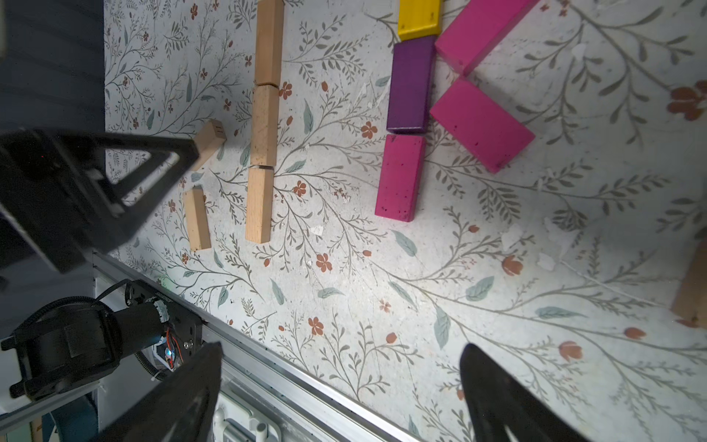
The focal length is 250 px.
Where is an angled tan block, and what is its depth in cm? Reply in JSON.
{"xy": [259, 204], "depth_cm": 26.5}
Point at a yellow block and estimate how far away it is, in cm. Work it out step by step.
Pixel: (413, 19)
Edges: (398, 20), (440, 20)
Span in pixels = 440 - 398 = 42 px
True span ~ 3.0 cm
Distance = focal length * true span / span in pixels = 250 * 3.0 / 42 = 17.9 cm
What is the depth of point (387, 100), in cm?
20.6
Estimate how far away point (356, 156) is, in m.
0.222
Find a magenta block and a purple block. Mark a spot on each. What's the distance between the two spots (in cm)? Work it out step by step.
Magenta block: pixel (403, 154), depth ~ 18.7 cm
Purple block: pixel (413, 52), depth ~ 18.0 cm
Difference across the image ~ 6.7 cm
Depth difference = 18.7 - 18.0 = 0.7 cm
Distance = sqrt(difference across the image**2 + depth difference**2) = sqrt(6.7**2 + 0.7**2) = 6.7 cm
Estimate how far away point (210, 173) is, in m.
0.327
